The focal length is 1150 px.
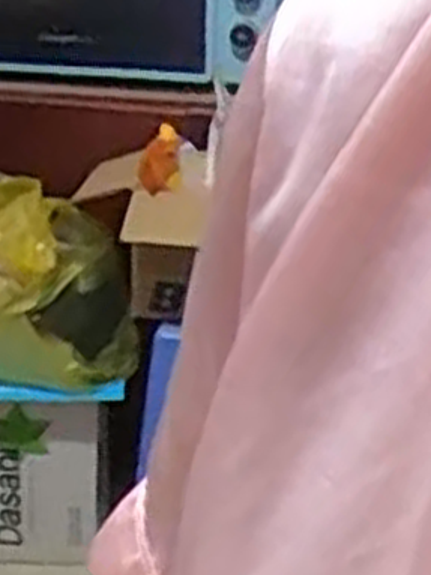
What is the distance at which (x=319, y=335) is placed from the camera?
0.734 ft

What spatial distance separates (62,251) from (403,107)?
4.910ft

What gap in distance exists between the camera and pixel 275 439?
0.226 m

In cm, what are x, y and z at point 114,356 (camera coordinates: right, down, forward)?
(-15.6, 10.7, 178.3)

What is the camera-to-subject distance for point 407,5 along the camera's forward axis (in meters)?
0.232

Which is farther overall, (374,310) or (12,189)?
(12,189)

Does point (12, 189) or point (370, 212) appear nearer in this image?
point (370, 212)

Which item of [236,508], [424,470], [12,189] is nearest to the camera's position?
[424,470]

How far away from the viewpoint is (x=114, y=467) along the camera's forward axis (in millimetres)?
1869

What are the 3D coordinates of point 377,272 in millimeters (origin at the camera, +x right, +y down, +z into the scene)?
(30, -2, 219)

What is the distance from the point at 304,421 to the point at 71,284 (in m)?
1.506

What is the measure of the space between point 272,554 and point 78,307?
1.539 m

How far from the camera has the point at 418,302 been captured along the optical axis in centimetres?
21.4

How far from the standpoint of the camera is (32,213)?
1.659m

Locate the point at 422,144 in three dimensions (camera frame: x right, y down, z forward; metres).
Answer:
(0.037, -0.026, 0.219)

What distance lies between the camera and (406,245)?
21.8cm

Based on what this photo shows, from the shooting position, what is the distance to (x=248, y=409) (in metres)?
0.231

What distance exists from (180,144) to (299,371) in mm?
1469

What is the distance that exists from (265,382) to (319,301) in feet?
0.064

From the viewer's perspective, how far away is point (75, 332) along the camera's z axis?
5.749 ft

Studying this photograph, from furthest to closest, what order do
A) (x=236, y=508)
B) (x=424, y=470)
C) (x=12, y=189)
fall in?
(x=12, y=189), (x=236, y=508), (x=424, y=470)

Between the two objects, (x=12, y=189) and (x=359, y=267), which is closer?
(x=359, y=267)
